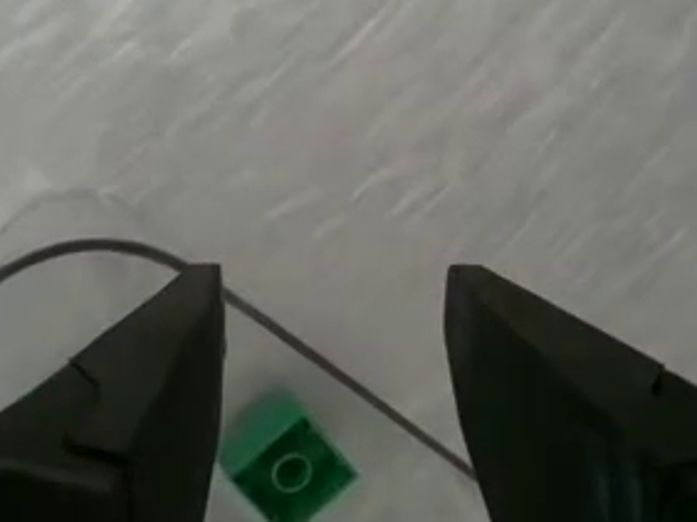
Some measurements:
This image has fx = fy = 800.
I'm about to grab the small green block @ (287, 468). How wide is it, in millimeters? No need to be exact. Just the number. 42
